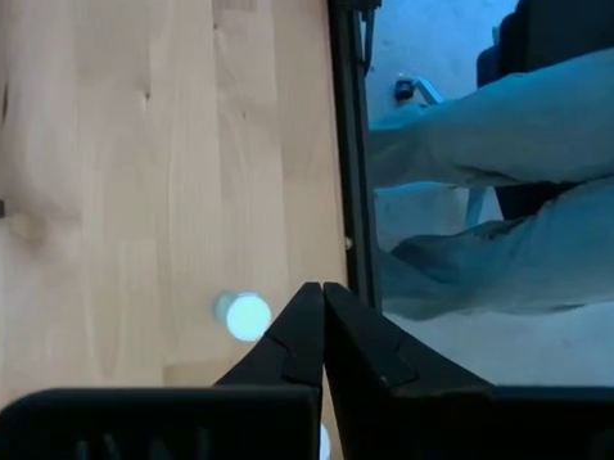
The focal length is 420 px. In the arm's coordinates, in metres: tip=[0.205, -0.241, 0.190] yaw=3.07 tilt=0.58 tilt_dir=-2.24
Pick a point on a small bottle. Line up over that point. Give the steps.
Small bottle: pixel (240, 307)
Going straight down, the gripper lands at: (199, 293)
Offset right in the image ≈ 0.015 m
Offset up in the image ≈ -0.008 m
Image right, in the arm's axes = (cos(yaw), sin(yaw)) = (cos(3.07), sin(3.07)) = (-0.997, 0.072)
Image up, in the arm's axes = (-sin(yaw), cos(yaw)) = (-0.072, -0.997)
Move = offset right × image right + offset up × image up = 0.015 × (-0.997, 0.072) + (-0.008) × (-0.072, -0.997) = (-0.014, 0.009) m
Target = tip + move = (0.205, -0.241) + (-0.014, 0.009) = (0.191, -0.232) m
Length of the move = √((-0.014)² + 0.009²) = 0.017 m
Lined up before moving (within 0.02 m)? 0.017 < 0.02, so yes
